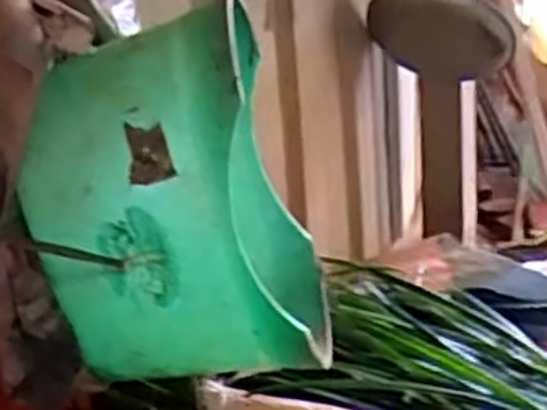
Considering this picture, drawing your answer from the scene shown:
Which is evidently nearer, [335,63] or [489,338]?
[489,338]

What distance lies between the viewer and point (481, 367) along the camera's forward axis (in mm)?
904

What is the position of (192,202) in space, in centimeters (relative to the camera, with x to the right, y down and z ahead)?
(-5.8, -0.1, 66.4)

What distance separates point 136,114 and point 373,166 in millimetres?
1053

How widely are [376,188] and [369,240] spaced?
4.20 inches

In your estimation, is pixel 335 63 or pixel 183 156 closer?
pixel 183 156

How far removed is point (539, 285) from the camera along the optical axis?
44.62 inches

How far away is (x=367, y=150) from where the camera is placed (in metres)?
1.671

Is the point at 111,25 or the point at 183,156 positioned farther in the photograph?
the point at 111,25

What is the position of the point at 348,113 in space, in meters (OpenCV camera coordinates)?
(0.129, -0.158, 1.608)

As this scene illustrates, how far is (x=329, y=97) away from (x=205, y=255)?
0.897 meters

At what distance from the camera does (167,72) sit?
0.671 metres

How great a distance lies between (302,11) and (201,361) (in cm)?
79.6

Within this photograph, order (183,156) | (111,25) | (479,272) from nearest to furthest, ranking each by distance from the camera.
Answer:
(183,156), (111,25), (479,272)

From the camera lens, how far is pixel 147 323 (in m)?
0.707

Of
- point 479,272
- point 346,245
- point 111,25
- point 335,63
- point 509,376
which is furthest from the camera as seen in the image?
point 346,245

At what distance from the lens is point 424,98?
1683 millimetres

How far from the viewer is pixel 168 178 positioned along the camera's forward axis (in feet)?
2.176

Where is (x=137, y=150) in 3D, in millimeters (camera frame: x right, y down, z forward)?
(-98, -40, 668)

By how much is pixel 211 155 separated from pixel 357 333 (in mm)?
361

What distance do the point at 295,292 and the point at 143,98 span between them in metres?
0.239

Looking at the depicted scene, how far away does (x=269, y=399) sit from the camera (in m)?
0.813

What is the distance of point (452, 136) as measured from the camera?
175.6 centimetres
